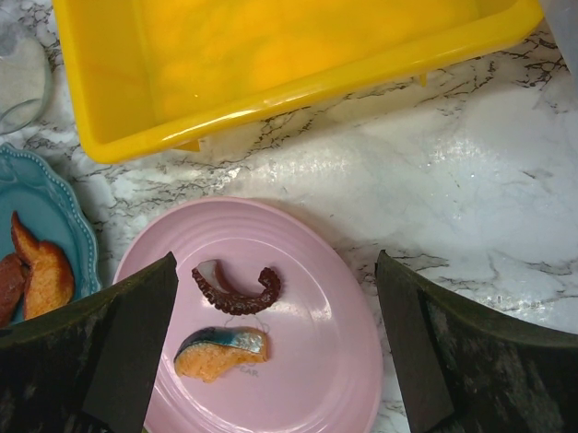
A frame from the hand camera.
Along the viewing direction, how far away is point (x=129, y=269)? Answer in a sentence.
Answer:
The camera sees point (x=129, y=269) at a depth of 264 millimeters.
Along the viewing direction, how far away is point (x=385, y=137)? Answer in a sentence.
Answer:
The camera sees point (x=385, y=137) at a depth of 219 millimeters.
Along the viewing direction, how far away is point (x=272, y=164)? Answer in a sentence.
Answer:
The camera sees point (x=272, y=164) at a depth of 245 millimeters.
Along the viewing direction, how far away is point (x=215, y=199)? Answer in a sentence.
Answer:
The camera sees point (x=215, y=199) at a depth of 230 millimeters.
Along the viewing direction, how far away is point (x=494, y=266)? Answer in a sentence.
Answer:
The camera sees point (x=494, y=266) at a depth of 204 millimeters.
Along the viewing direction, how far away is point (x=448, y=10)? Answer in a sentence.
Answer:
The camera sees point (x=448, y=10) at a depth of 199 millimeters.
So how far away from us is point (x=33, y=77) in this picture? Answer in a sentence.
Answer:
Point (x=33, y=77) is at a depth of 302 millimeters.
